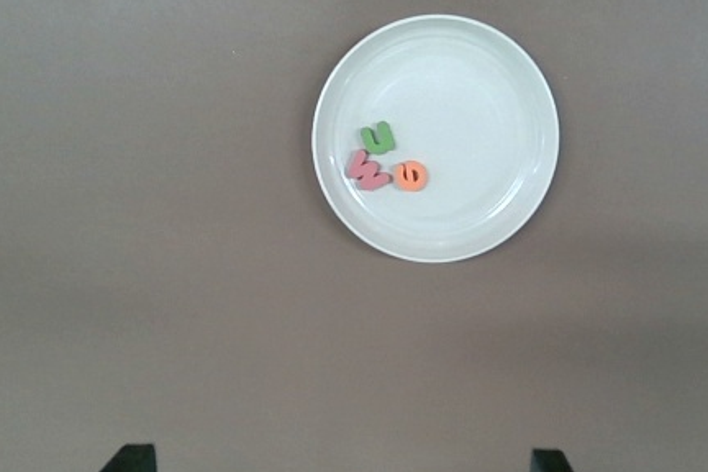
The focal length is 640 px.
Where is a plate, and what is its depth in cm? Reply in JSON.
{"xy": [464, 102], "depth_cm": 52.1}
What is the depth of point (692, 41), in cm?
51.2
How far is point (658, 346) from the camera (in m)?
0.575
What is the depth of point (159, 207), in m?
0.551
